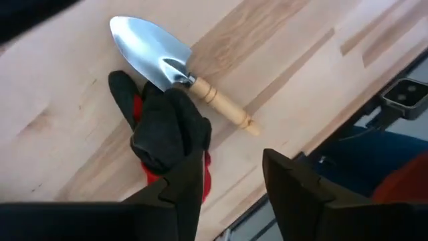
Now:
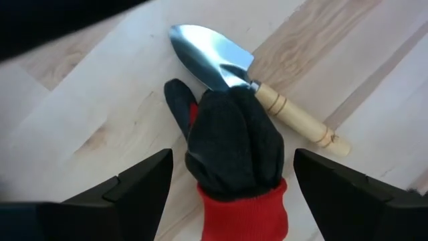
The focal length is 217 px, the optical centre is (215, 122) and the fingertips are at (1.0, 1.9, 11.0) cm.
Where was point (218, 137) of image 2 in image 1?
[158, 132]
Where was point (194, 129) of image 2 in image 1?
[139, 127]
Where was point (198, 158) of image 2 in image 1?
[143, 149]
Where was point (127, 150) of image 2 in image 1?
[73, 133]
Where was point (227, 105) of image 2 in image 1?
[166, 106]
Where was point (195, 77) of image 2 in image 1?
[138, 70]
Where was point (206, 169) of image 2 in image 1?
[149, 154]
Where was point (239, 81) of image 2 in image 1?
[178, 74]
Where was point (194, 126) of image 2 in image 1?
[140, 124]
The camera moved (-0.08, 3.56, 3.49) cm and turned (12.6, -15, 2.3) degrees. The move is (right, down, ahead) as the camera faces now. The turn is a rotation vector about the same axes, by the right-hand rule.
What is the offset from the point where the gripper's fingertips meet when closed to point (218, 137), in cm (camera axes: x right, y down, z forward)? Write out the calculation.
In image 1: (158, 132)
Lens distortion: small
Corrected for the turn = (158, 132) rotated by (-12.6, 15, -2.3) degrees = (217, 181)
Parallax in y = 181 − 137 = 44 px
Pixels from centre = 181 − 122 = 59 px
Depth = (focal length × move down − pixels from centre × move ahead) / parallax = (217 × 3.56 − 59 × 3.49) / 44 = (772.52 − 205.91) / 44 = 566.61 / 44 = 12.9 cm
Right of the camera = (x − centre x) × depth / focal length = (218 − 215) × 12.9 / 217 = 0.2 cm
Down from the camera = (y − centre y) × depth / focal length = (137 − 122) × 12.9 / 217 = 0.9 cm
From the fingertips = (right, down, depth) − fingertips = (0.2, 0.9, 12.9) − (1.0, 1.9, 11.0) = (-0.8, -1.0, 1.9) cm
Would the fingertips close on that exact spot? no
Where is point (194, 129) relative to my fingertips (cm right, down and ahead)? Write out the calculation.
In image 1: (139, 127)
Lens distortion: small
Corrected for the turn = (139, 127) rotated by (-12.6, 15, -2.3) degrees = (199, 176)
Parallax in y = 176 − 129 = 47 px
Pixels from centre = 176 − 122 = 54 px
Depth = (focal length × move down − pixels from centre × move ahead) / parallax = (217 × 3.56 − 54 × 3.49) / 47 = (772.52 − 188.46) / 47 = 584.06 / 47 = 12.4 cm
Right of the camera = (x − centre x) × depth / focal length = (194 − 215) × 12.4 / 217 = -1.2 cm
Down from the camera = (y − centre y) × depth / focal length = (129 − 122) × 12.4 / 217 = 0.4 cm
From the fingertips = (right, down, depth) − fingertips = (-1.2, 0.4, 12.4) − (1.0, 1.9, 11.0) = (-2.2, -1.5, 1.4) cm
Would the fingertips close on that exact spot? no
